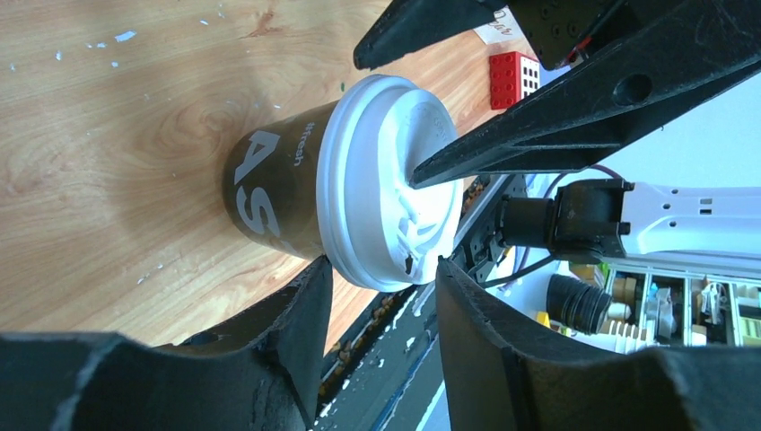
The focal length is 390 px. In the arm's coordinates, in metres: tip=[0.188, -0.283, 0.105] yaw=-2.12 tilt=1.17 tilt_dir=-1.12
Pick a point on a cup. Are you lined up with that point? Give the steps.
Cup: pixel (320, 197)
Where the gripper would land, going straight down: (383, 264)
Gap right in the picture ≈ -0.027 m
Gap up in the picture ≈ 0.025 m
Picture right, in the arm's axes = (cos(yaw), sin(yaw)) = (cos(-2.12), sin(-2.12)) = (-0.522, -0.853)
Picture up, in the arm's axes = (-sin(yaw), cos(yaw)) = (0.853, -0.522)
Move = gap right * picture right + gap up * picture up = -0.027 * (-0.522, -0.853) + 0.025 * (0.853, -0.522) = (0.035, 0.010) m
New position = tip + move = (0.188, -0.283) + (0.035, 0.010) = (0.223, -0.273) m
Length of the move = sqrt(0.035^2 + 0.010^2) = 0.036 m
Lined up (within 0.02 m)? 0.036 >= 0.02, so no
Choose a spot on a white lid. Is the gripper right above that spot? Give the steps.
White lid: pixel (387, 222)
Where the gripper would land, going straight down: (383, 264)
Gap right in the picture ≈ -0.010 m
Gap up in the picture ≈ 0.016 m
Picture right, in the arm's axes = (cos(yaw), sin(yaw)) = (cos(-2.12), sin(-2.12)) = (-0.522, -0.853)
Picture up, in the arm's axes = (-sin(yaw), cos(yaw)) = (0.853, -0.522)
Move = gap right * picture right + gap up * picture up = -0.010 * (-0.522, -0.853) + 0.016 * (0.853, -0.522) = (0.019, 0.000) m
New position = tip + move = (0.188, -0.283) + (0.019, 0.000) = (0.207, -0.283) m
Length of the move = sqrt(0.019^2 + 0.000^2) = 0.019 m
Lined up (within 0.02 m)? 0.019 < 0.02, so yes
